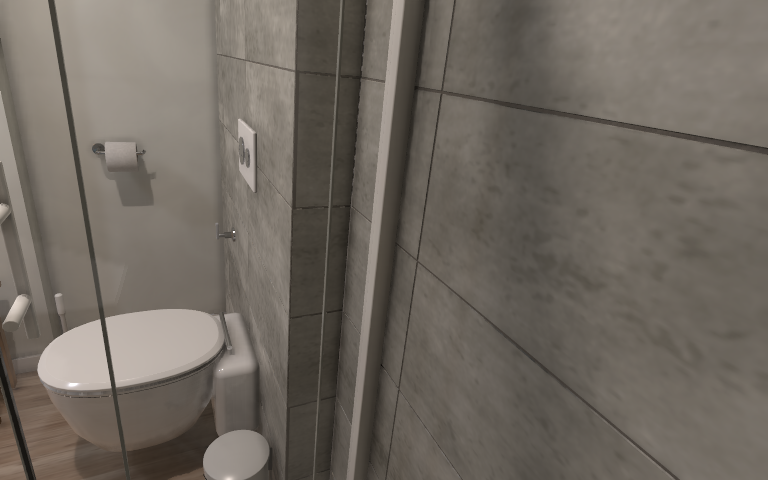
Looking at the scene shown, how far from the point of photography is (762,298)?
281 millimetres

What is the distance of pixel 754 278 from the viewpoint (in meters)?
0.284

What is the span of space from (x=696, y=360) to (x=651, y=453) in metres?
0.095

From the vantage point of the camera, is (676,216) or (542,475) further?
(542,475)

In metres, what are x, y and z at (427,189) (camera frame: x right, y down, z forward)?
(0.064, -0.074, 0.634)

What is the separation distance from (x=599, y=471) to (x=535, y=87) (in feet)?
1.225

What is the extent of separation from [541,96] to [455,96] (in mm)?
148

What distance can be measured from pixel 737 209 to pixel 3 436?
201.0 centimetres

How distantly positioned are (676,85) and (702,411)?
240mm

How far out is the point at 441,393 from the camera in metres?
0.641

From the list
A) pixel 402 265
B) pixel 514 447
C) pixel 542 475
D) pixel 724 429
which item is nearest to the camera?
pixel 724 429

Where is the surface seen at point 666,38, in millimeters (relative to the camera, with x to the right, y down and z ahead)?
(209, -149, 322)

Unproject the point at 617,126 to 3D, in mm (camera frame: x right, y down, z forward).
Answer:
(195, -95, 363)

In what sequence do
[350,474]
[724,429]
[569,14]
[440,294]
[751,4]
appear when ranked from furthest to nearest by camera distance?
[350,474] → [440,294] → [569,14] → [724,429] → [751,4]

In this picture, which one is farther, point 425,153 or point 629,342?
point 425,153

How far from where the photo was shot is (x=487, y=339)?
1.758ft

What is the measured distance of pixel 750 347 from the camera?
0.948 feet

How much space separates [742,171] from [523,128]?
0.673 feet

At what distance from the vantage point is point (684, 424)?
331 mm

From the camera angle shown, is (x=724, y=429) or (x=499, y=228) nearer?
(x=724, y=429)

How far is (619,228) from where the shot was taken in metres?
0.367

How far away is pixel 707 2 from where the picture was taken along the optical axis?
29.6 cm

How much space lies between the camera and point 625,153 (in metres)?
0.357
